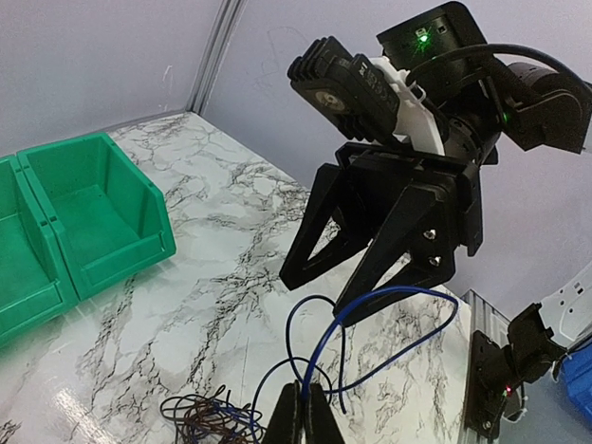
Is the spot at (553, 394) nearer to the point the photo was taken from than the spot at (547, 36)?
Answer: Nope
What depth would a depth sensor at the camera report for the spot at (231, 116)? Roughly is fine. Write numbers in words.
Answer: Twenty-seven inches
How far is the spot at (547, 36) located from the spot at (407, 235)? Roughly is fine. Write numbers in words.
Answer: Twenty inches
Could you figure out which of the spot at (65, 121) and the spot at (172, 331) is farther away?
Answer: The spot at (65, 121)
Quick one: depth of the spot at (550, 162)? Roughly is fine. Write numbers in words.
Answer: Seventeen inches
What's the spatial distance between the spot at (553, 394) and the spot at (231, 116)? Roughly is fine. Write numbers in words.
Answer: Thirty-six inches
From this vantage point, how far off is the spot at (407, 235)? Roughly is fine. Write numbers in words.
Answer: Six inches
